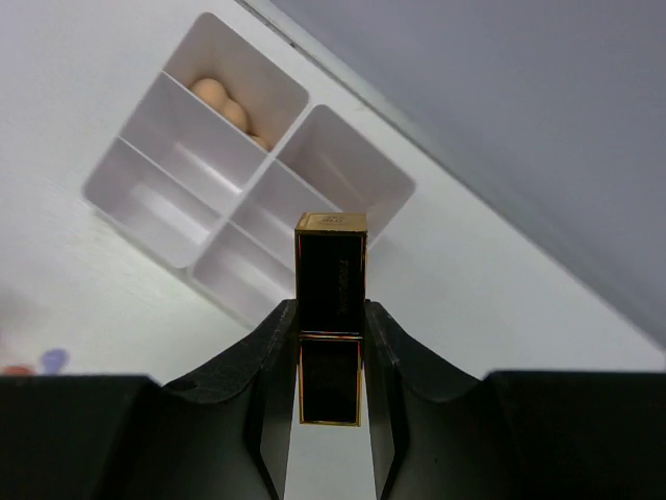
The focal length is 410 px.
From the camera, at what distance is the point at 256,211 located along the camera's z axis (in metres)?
0.389

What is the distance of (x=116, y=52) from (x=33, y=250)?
0.197m

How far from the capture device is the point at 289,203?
341mm

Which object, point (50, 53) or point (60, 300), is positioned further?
point (50, 53)

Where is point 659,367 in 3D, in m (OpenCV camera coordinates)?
(0.410, 0.147, 0.503)

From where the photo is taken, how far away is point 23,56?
0.360 metres

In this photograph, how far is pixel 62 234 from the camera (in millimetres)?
346

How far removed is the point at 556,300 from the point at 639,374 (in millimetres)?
504

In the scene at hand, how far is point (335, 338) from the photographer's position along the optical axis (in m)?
0.136

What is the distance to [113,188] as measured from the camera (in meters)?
0.334

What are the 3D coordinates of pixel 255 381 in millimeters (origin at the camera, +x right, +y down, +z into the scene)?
(-13, 24, 74)

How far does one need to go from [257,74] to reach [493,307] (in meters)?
0.338

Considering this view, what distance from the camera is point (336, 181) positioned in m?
0.354

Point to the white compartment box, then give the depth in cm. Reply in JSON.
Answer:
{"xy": [256, 183], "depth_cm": 29.4}

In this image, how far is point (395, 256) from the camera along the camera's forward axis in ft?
1.402

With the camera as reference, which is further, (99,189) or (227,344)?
(227,344)

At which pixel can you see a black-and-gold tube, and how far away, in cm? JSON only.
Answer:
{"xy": [331, 273], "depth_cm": 13.2}

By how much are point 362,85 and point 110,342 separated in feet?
1.204

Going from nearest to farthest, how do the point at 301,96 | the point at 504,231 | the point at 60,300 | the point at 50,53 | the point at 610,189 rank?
the point at 301,96 → the point at 60,300 → the point at 50,53 → the point at 610,189 → the point at 504,231
